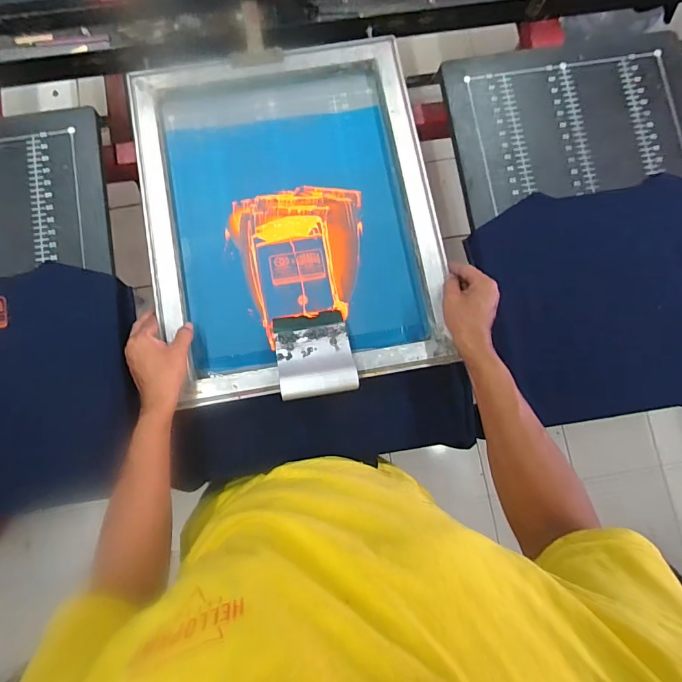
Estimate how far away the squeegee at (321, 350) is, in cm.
56.7
